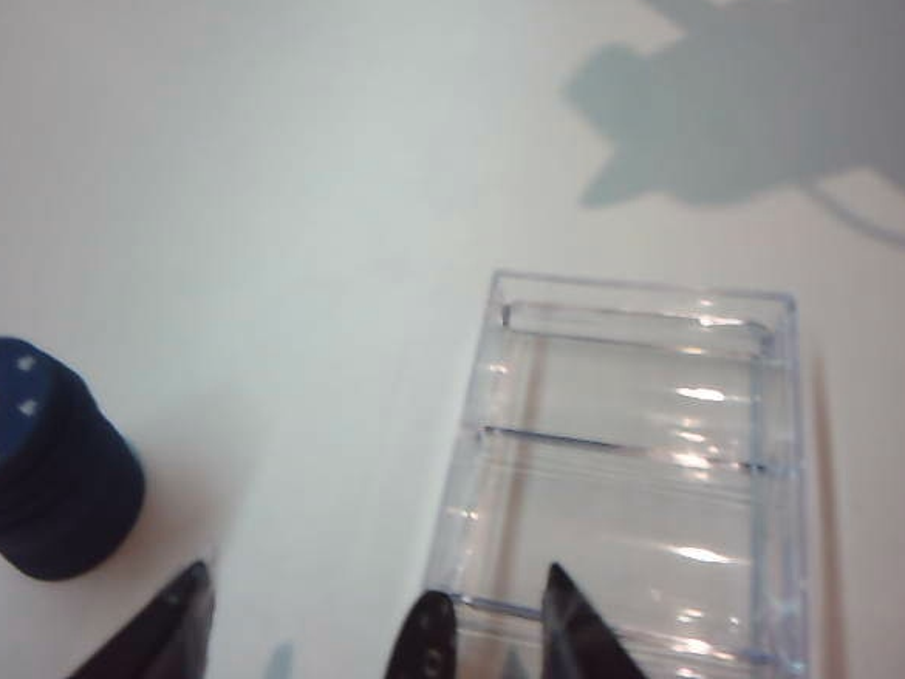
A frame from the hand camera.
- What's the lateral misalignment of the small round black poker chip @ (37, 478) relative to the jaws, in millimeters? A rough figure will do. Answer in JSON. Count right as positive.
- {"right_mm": -78}
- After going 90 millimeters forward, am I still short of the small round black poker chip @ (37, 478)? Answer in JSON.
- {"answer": false}
